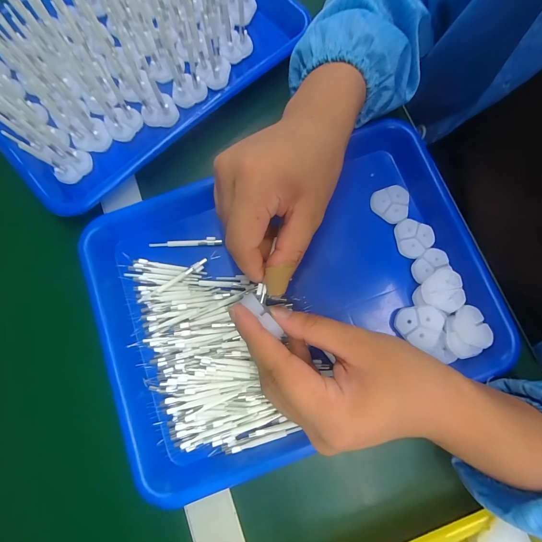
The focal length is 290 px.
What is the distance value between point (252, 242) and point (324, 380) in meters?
0.09

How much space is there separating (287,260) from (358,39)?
18.1 centimetres

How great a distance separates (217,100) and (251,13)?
0.442ft

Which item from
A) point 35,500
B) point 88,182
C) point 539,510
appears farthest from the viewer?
point 35,500

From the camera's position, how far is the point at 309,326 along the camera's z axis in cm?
18.9

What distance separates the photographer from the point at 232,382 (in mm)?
246

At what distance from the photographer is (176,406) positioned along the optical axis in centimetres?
24.1

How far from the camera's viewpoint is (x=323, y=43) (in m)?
0.23

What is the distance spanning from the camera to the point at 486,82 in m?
0.26

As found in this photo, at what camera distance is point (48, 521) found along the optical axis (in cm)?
93.1

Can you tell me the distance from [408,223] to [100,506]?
53.68 inches

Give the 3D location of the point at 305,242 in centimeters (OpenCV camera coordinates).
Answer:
(2.4, -2.0, 19.9)

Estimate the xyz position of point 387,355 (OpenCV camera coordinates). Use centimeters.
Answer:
(7.3, 5.3, 18.1)

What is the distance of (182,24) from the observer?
322 millimetres

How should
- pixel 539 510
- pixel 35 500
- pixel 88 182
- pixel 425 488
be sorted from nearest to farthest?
pixel 539 510, pixel 425 488, pixel 88 182, pixel 35 500

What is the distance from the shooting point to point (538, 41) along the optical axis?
0.633 feet

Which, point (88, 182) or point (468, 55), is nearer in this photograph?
point (468, 55)

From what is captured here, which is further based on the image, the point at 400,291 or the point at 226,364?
the point at 400,291

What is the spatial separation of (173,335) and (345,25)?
11.37 inches

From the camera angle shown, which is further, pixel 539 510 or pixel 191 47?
pixel 191 47

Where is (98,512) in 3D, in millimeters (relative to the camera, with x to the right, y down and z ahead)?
(-600, 842, 1009)

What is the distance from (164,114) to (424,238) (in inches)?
11.44

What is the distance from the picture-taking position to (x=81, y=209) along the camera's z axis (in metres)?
0.27
